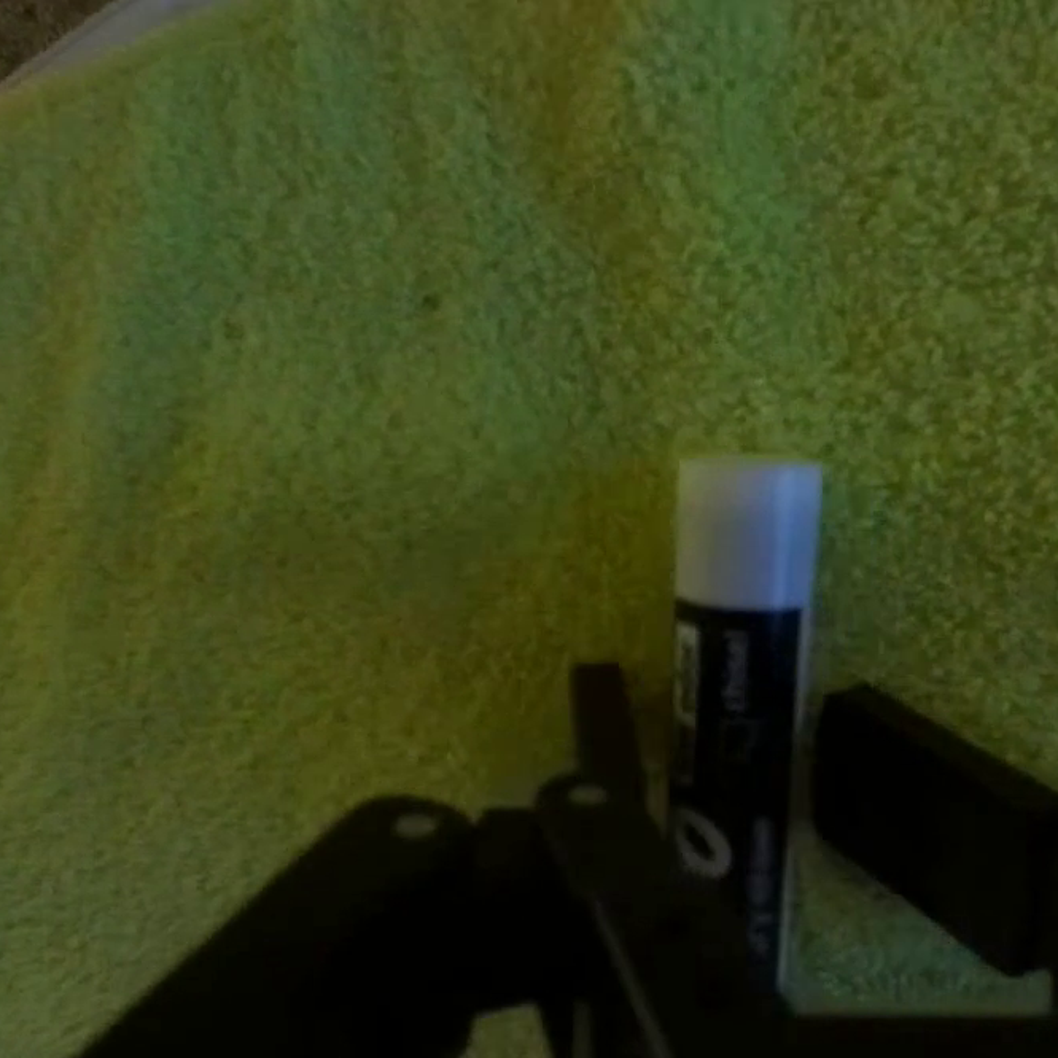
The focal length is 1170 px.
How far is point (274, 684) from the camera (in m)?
0.192
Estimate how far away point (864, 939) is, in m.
0.164
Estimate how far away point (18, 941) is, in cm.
22.1
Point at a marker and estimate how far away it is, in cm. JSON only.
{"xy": [746, 635], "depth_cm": 15.0}
